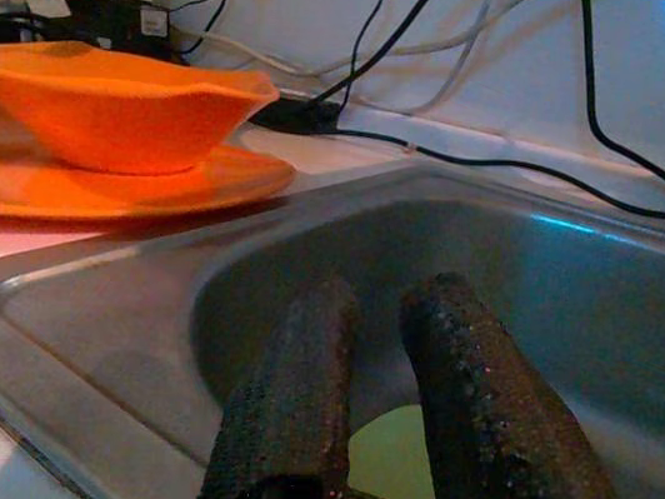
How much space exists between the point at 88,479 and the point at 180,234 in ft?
0.48

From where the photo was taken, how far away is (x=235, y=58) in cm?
67.2

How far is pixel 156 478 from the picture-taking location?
0.11m

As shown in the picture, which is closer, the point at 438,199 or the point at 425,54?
the point at 438,199

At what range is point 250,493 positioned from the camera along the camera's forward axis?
57 millimetres

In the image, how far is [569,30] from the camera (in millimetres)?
446

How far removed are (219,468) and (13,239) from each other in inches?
7.89

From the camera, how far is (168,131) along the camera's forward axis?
0.935 ft

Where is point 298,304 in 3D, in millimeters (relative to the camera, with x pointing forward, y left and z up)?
(88, 6, -10)

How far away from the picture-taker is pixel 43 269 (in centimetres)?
19.3

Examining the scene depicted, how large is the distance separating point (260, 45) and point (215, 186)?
40.1 centimetres

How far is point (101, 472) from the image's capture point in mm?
112

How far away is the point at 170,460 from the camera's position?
4.58 inches

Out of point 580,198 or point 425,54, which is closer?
point 580,198

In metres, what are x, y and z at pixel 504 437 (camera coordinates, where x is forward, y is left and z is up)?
(0.060, -0.021, -0.023)

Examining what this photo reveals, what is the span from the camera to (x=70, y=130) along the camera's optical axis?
0.27 metres

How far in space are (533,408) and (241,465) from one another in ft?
0.12

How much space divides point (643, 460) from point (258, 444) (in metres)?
0.44

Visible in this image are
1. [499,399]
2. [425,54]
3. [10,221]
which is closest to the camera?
[499,399]

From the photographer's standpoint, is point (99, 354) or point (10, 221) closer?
point (99, 354)

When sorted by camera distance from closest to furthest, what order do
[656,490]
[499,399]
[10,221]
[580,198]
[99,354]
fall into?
[499,399]
[99,354]
[10,221]
[656,490]
[580,198]

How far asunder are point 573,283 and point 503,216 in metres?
0.08

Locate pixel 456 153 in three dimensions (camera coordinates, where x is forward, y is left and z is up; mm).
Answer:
(532, -134, 103)
